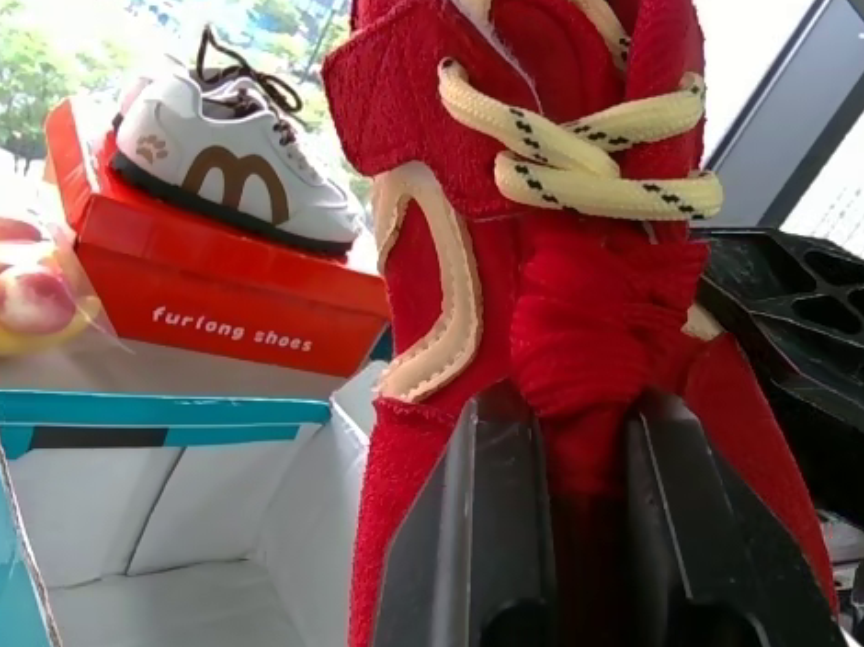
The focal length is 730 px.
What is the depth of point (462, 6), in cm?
9.5
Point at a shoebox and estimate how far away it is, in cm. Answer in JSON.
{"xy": [184, 280], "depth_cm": 41.8}
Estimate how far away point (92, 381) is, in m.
0.381
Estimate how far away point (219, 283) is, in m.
0.432
